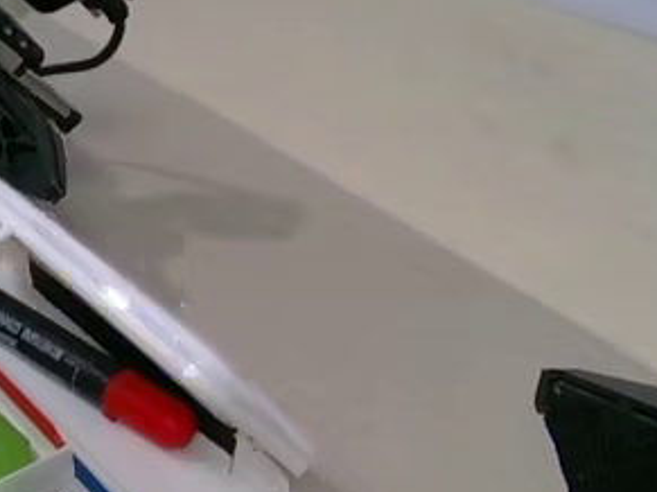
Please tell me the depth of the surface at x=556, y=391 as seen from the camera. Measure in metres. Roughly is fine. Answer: 0.10 m
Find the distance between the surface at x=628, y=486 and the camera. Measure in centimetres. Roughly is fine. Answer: 9 cm
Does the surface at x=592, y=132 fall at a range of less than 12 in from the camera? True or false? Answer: False
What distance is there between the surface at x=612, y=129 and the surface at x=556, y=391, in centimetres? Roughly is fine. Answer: 56 cm
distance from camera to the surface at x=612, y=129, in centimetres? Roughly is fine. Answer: 63 cm
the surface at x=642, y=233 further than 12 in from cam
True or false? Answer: True
